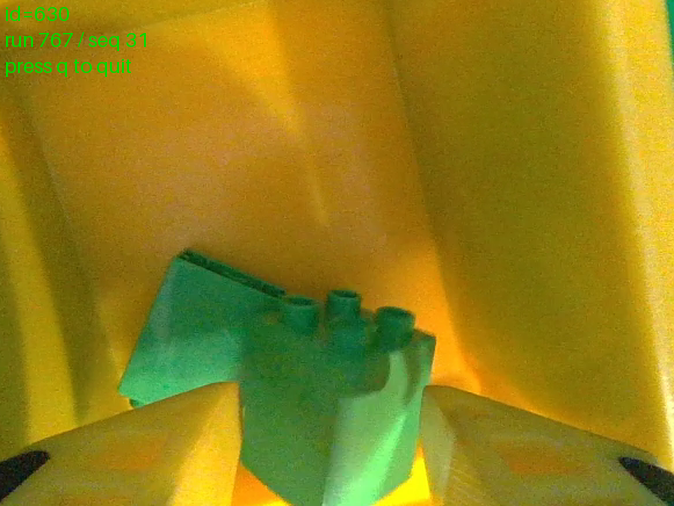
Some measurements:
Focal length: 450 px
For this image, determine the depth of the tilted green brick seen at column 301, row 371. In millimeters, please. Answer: 97 mm.
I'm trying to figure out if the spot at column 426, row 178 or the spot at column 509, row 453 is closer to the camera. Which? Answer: The spot at column 509, row 453.
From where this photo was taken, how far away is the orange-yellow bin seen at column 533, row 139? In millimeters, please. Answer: 75 mm.
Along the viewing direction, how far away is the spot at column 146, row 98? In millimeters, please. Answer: 117 mm.
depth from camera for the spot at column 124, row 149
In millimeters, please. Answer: 118 mm.
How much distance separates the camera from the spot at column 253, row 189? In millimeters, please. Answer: 123 mm.
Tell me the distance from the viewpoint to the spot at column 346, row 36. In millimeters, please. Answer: 121 mm.
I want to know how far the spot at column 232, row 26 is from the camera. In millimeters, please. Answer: 117 mm.
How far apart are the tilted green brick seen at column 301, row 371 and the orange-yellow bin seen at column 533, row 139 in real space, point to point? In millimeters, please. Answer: 63 mm.
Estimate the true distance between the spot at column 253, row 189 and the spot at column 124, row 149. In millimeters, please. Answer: 36 mm.
